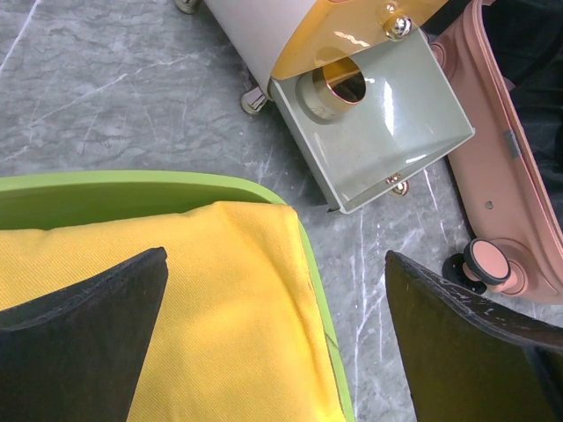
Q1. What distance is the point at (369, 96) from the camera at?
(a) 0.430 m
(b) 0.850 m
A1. (a)

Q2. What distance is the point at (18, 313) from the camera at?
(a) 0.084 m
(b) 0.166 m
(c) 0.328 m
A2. (a)

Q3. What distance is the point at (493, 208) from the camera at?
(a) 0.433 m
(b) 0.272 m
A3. (a)

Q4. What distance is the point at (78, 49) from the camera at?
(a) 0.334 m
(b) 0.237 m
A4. (a)

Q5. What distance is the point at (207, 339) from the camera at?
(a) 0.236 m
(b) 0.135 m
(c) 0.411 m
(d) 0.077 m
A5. (a)

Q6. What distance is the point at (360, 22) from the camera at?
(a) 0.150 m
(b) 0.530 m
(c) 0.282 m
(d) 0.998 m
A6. (c)

